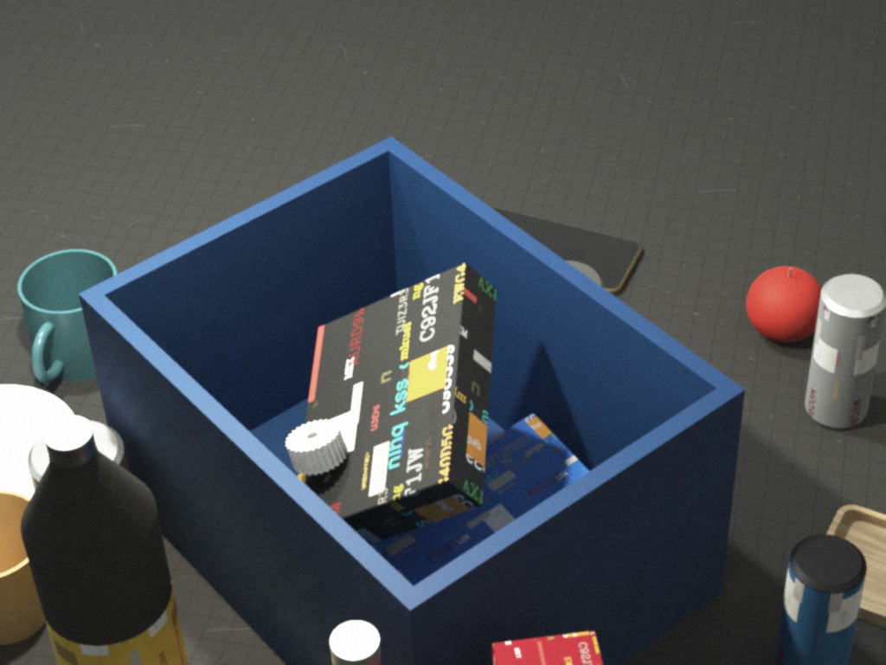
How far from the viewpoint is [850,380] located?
1492mm

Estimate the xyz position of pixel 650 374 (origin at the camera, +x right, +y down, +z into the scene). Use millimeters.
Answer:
(152, 31, 1321)

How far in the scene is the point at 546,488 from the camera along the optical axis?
1.39 m

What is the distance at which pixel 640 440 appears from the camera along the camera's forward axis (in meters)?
1.23

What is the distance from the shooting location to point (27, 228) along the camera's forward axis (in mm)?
1771

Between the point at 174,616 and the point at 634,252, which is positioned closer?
the point at 174,616

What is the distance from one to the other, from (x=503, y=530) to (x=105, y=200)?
77.8cm

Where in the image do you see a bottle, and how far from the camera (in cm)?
(99, 558), 114.0 cm

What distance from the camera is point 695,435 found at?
1.25m

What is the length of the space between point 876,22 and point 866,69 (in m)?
0.10

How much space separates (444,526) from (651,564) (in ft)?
0.53

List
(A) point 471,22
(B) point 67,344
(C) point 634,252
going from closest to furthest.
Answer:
1. (B) point 67,344
2. (C) point 634,252
3. (A) point 471,22

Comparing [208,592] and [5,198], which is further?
[5,198]

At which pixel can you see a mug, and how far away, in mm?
[61, 328], 1564 mm

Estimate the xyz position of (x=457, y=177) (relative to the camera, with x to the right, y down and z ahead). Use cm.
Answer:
(1.4, -15.5, 181.0)

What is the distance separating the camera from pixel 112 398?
141.0 cm

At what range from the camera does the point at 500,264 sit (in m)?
1.42

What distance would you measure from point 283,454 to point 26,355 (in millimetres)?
277

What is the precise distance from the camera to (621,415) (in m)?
1.38
